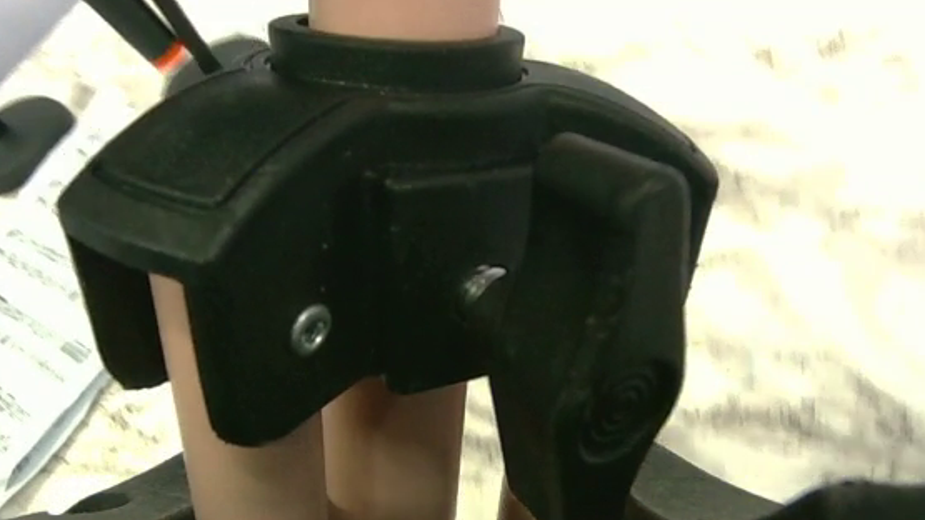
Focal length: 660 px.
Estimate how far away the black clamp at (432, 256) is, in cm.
6.4
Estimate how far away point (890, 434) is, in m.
0.316
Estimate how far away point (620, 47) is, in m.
0.493
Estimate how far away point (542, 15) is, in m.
0.532
